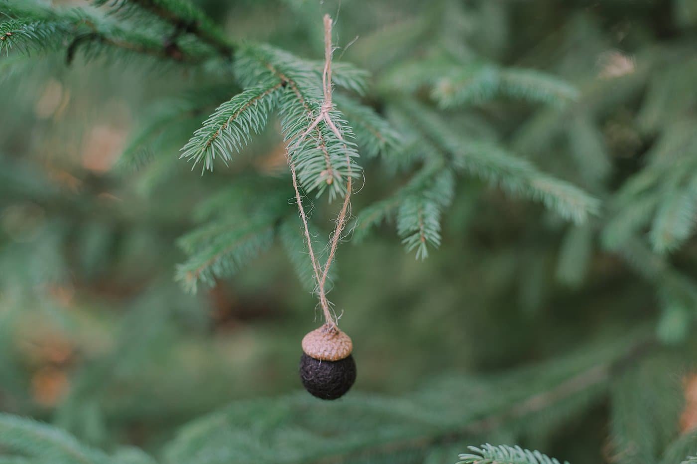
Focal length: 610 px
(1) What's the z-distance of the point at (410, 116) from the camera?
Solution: 0.314 m
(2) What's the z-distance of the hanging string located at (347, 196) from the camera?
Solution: 0.194 m
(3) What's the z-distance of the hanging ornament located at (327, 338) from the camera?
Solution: 0.226 m
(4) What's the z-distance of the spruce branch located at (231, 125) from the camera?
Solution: 0.199 m
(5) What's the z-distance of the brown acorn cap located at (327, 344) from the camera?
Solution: 0.225 m
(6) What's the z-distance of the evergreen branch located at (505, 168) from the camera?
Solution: 0.269 m
